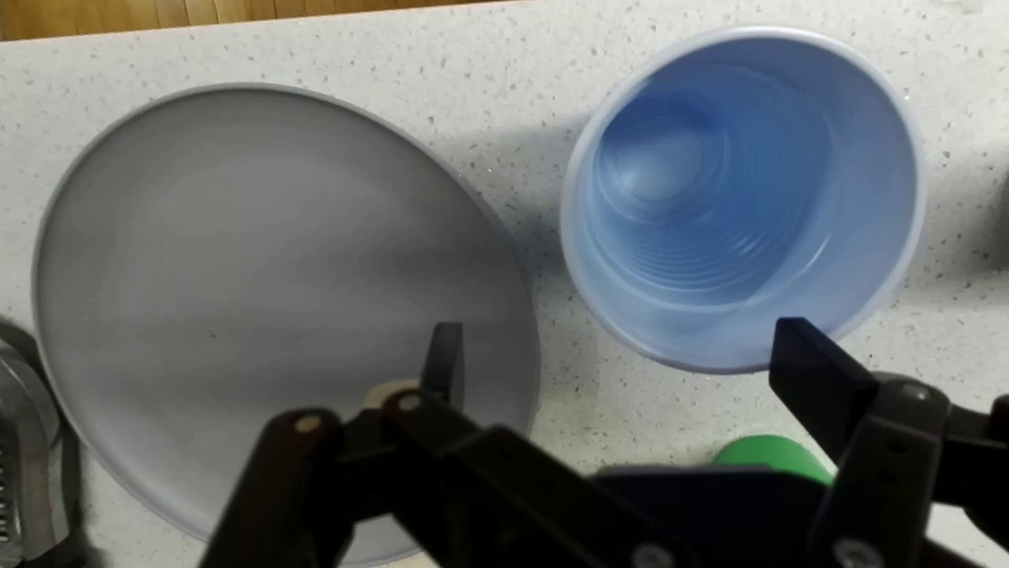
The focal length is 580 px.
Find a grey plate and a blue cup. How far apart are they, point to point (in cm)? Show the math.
Grey plate: at (268, 243), depth ≈ 29.0 cm
Blue cup: at (744, 196), depth ≈ 24.4 cm
Gap in the image plane ≈ 22.0 cm
Depth gap = 29.0 − 24.4 = 4.6 cm
Total distance = √(gap in the image plane² + depth gap²) = √(22.0² + 4.6²) = 22.5 cm
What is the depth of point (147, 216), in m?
0.287
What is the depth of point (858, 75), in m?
0.142
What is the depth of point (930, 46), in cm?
24.4
